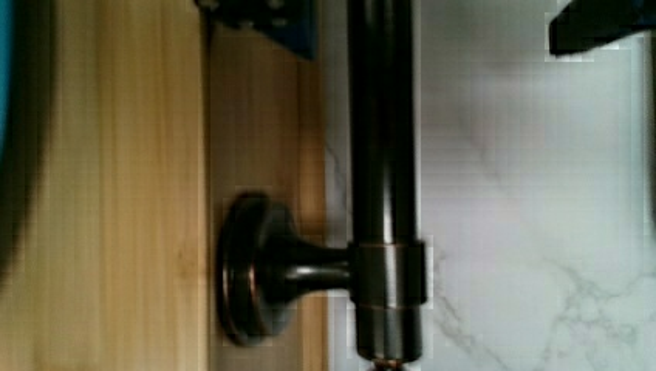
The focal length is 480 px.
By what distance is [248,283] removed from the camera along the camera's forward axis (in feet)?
0.460

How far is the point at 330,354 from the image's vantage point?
24.1 cm

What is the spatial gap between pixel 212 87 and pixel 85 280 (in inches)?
2.40

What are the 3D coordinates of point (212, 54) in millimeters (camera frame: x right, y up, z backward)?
(-33, 34, -130)

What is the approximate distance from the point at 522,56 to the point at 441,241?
0.315 ft

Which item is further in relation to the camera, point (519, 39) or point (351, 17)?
point (519, 39)

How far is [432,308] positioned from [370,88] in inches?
5.10

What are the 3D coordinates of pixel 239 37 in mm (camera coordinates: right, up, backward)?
(-31, 46, -154)

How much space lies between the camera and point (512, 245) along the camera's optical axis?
22.6 centimetres

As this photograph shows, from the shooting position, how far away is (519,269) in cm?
22.6

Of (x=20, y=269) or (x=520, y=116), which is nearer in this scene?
(x=20, y=269)

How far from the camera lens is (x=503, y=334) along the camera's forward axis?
0.227 meters

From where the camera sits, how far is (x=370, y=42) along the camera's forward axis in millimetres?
151

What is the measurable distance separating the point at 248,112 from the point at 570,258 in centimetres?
16.0

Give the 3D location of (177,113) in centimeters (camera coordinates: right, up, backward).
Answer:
(-4.0, 1.7, -12.0)

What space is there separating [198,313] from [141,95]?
57 millimetres

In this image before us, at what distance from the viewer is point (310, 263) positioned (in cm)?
15.0

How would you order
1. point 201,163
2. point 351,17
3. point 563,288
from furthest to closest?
point 563,288 → point 351,17 → point 201,163

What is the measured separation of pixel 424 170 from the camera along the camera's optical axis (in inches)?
9.33

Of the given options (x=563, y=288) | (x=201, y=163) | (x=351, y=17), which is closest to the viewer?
(x=201, y=163)

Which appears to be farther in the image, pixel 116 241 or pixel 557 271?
pixel 557 271

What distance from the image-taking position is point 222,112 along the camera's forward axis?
0.466ft

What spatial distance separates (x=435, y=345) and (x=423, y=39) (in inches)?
5.95
